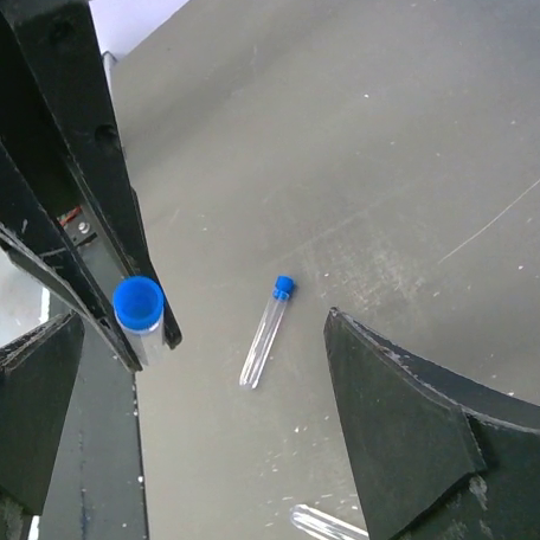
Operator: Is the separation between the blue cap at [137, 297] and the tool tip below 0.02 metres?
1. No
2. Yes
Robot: 1. No
